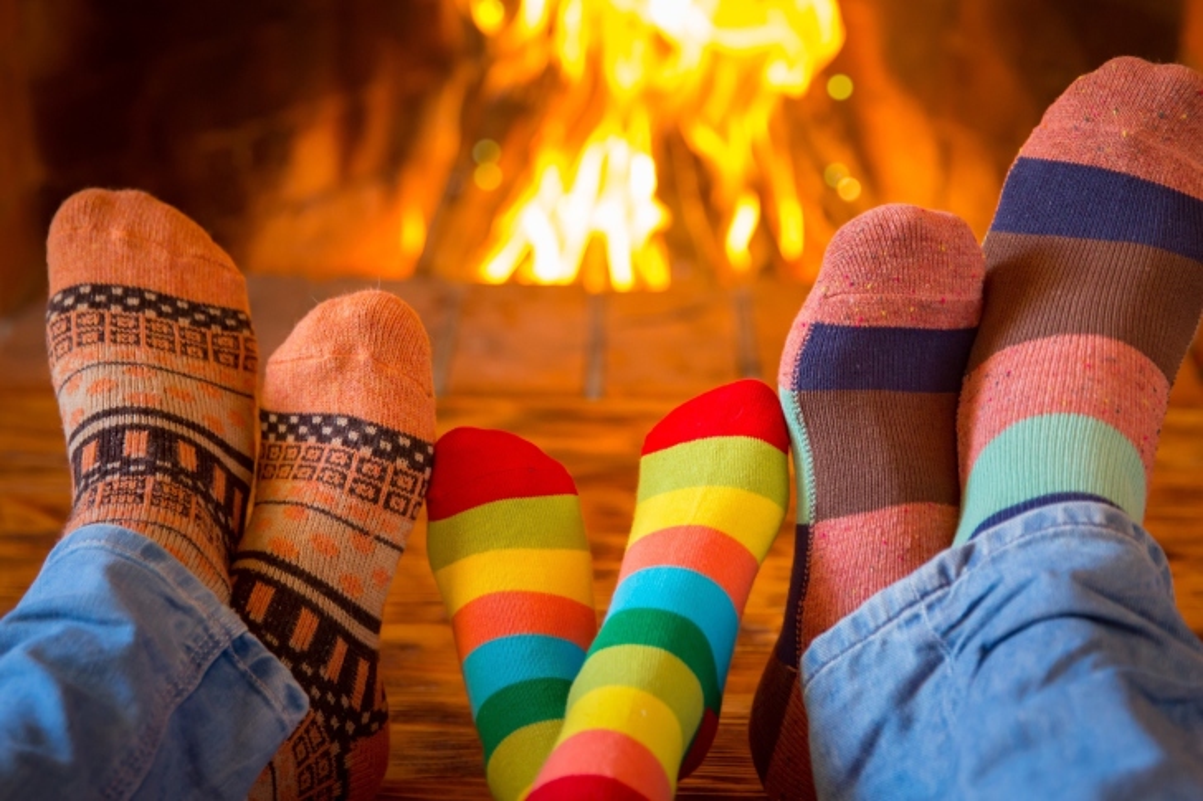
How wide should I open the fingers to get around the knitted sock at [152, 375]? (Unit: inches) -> 3.8 inches
